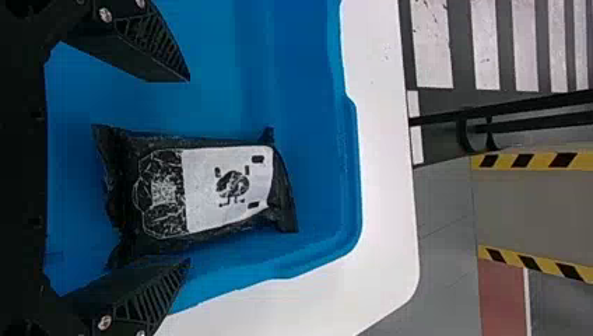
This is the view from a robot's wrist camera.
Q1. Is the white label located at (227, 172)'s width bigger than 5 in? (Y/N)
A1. N.

